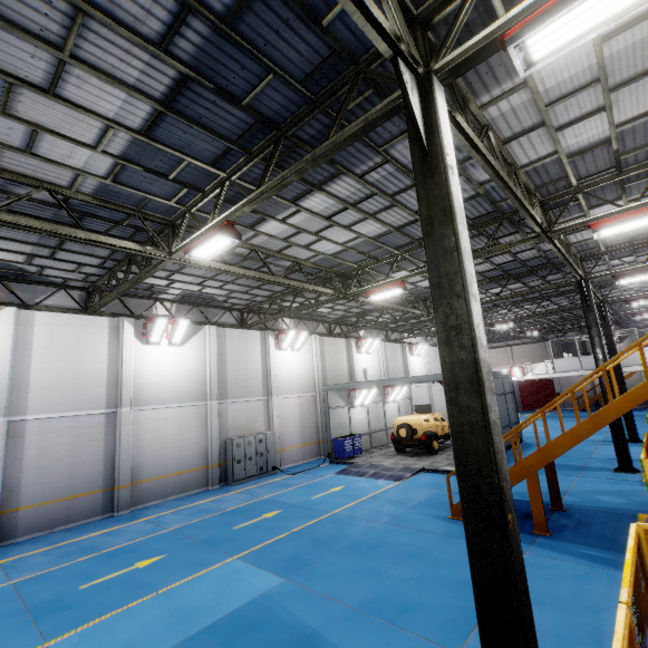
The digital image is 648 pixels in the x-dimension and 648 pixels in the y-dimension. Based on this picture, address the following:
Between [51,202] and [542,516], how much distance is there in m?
14.8

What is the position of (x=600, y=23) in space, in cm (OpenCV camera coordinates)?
(294, -319, 378)

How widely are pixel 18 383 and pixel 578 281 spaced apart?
2300 cm

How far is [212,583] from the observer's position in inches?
323

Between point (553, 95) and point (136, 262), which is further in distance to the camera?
point (136, 262)

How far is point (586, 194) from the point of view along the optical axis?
32.5 feet

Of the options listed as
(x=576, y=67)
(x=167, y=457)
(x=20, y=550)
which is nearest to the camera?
(x=576, y=67)

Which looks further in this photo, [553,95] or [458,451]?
[553,95]

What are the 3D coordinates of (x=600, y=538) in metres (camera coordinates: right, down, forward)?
(6.87, 5.33, 8.91)

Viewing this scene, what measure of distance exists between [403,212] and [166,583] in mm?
11449

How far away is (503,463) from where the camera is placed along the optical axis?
3843 millimetres

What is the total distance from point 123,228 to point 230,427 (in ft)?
38.4

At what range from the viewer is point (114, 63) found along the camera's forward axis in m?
5.35

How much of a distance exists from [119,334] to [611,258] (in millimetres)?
22626

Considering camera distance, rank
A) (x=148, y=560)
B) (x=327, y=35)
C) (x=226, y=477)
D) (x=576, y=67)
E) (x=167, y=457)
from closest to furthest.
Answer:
(x=327, y=35) < (x=576, y=67) < (x=148, y=560) < (x=167, y=457) < (x=226, y=477)

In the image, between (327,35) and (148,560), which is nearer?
(327,35)

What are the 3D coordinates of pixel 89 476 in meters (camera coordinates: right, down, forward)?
(-9.05, 5.90, 13.78)

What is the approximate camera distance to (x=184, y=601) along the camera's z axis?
756 cm

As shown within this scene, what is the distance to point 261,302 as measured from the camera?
1925 cm

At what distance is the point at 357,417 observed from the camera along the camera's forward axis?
2335 centimetres

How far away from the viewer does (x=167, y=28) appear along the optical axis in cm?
492

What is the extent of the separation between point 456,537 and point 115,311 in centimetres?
1537

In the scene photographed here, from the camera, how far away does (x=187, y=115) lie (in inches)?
253
